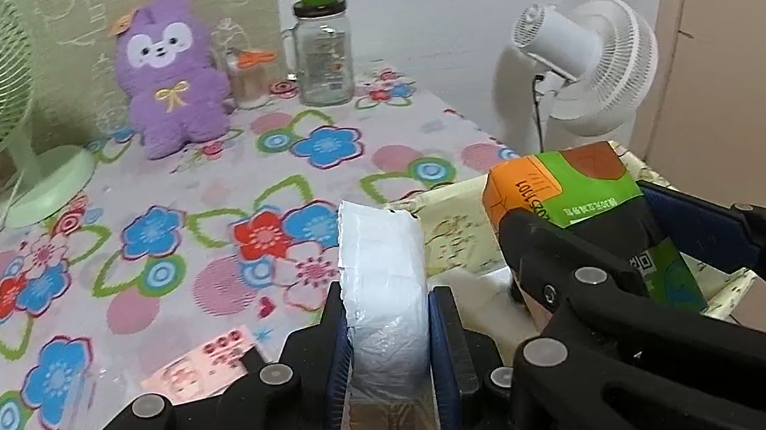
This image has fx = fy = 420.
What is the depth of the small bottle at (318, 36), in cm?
54.3
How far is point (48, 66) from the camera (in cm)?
45.4
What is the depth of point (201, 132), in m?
0.494
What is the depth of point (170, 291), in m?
0.311
